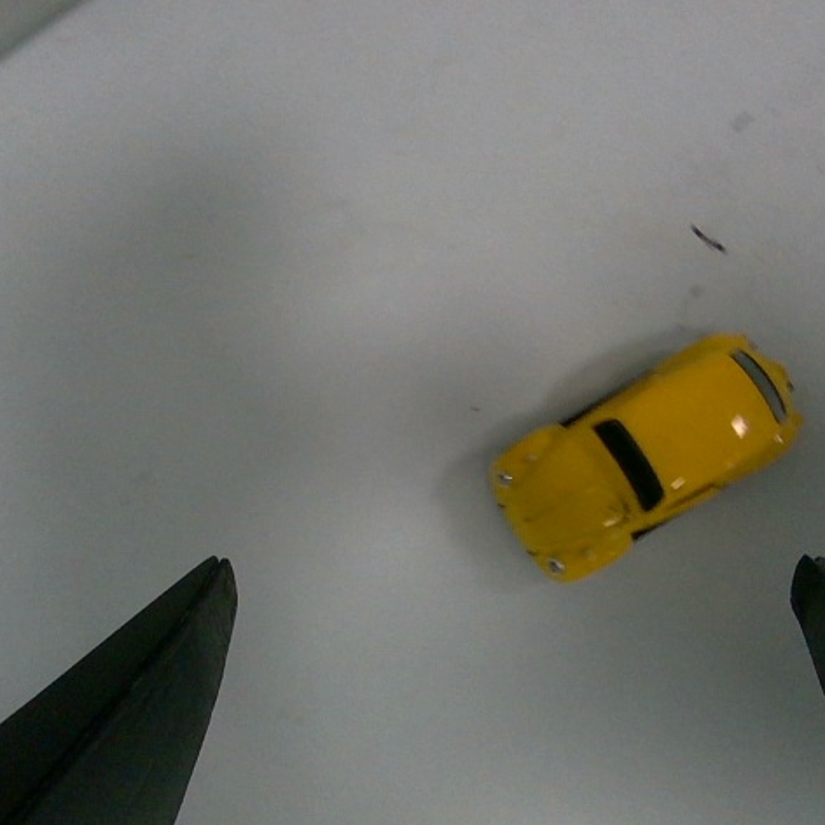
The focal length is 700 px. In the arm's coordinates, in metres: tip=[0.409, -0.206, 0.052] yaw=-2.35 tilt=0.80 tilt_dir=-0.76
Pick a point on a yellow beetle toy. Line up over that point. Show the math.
Yellow beetle toy: at (647, 457)
Where the gripper would land: (469, 590)
Gap right in the image ≈ 0.049 m
Gap up in the image ≈ 0.036 m
Image right, in the arm's axes = (cos(yaw), sin(yaw)) = (cos(-2.35), sin(-2.35)) = (-0.703, -0.711)
Image up, in the arm's axes = (-sin(yaw), cos(yaw)) = (0.711, -0.703)
Move = gap right × image right + gap up × image up = 0.049 × (-0.703, -0.711) + 0.036 × (0.711, -0.703) = (-0.009, -0.060) m
Goal = tip + move = (0.409, -0.206) + (-0.009, -0.060) = (0.400, -0.266) m
Distance to move = √((-0.009)² + (-0.060)²) = 0.061 m
Already lined up (within 0.02 m)? 0.061 ≥ 0.02, so no
